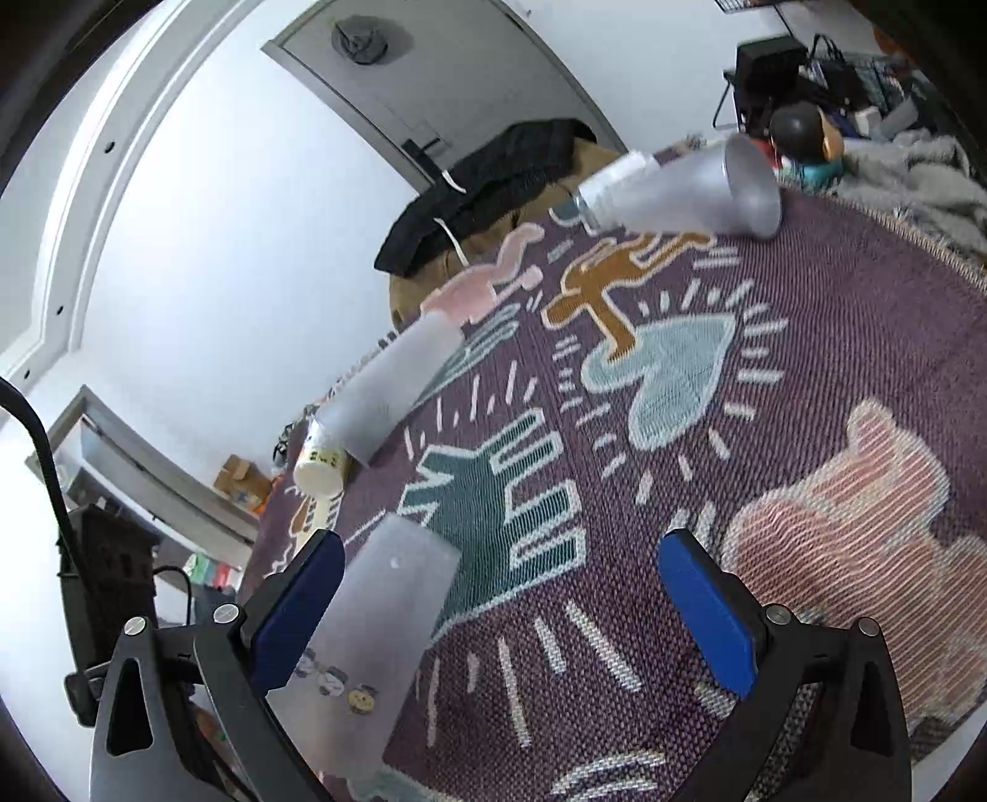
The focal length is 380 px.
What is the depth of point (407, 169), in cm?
134.7
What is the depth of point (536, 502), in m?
0.223
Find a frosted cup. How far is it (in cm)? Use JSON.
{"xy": [361, 416], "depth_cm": 37.1}
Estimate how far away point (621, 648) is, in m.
0.138
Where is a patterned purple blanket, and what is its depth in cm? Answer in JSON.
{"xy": [786, 399], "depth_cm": 14.7}
